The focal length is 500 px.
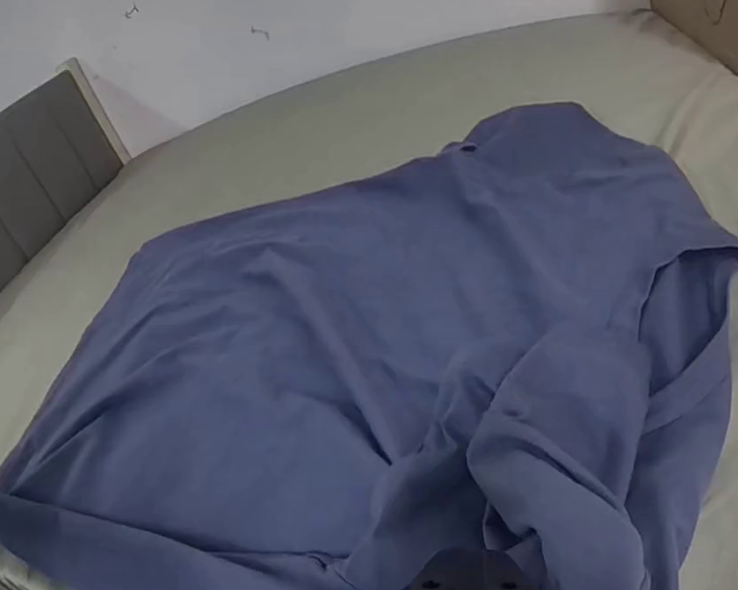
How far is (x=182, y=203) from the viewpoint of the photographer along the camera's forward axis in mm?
778

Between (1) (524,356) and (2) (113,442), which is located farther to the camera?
(2) (113,442)

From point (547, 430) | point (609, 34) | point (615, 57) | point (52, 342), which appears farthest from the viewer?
point (609, 34)

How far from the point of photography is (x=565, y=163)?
1.346 ft

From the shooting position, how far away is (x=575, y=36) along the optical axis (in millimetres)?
816

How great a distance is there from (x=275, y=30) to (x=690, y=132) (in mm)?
1079

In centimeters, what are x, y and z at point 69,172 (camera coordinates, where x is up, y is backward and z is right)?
(35.4, -125.5, -85.3)

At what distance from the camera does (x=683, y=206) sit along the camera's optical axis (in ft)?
1.01

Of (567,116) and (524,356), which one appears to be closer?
(524,356)

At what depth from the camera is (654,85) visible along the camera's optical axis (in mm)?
528

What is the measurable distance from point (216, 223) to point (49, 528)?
0.40m

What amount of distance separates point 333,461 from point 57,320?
1.885 ft

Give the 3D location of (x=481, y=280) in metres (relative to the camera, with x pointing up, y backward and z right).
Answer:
(0.011, -0.343, 0.078)

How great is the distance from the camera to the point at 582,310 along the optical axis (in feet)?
0.93

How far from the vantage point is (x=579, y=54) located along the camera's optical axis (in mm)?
706

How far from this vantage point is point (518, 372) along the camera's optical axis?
0.22 metres

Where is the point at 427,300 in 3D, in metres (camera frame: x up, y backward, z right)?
(-0.004, -0.350, 0.041)

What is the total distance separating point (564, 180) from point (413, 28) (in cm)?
90.3

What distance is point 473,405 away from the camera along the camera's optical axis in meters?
0.23

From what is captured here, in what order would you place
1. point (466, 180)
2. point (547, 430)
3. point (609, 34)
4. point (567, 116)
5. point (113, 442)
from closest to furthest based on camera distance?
1. point (547, 430)
2. point (113, 442)
3. point (466, 180)
4. point (567, 116)
5. point (609, 34)

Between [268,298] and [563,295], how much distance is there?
9.49 inches

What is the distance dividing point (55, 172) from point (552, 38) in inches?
49.76

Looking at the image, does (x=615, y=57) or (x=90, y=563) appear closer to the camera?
(x=90, y=563)
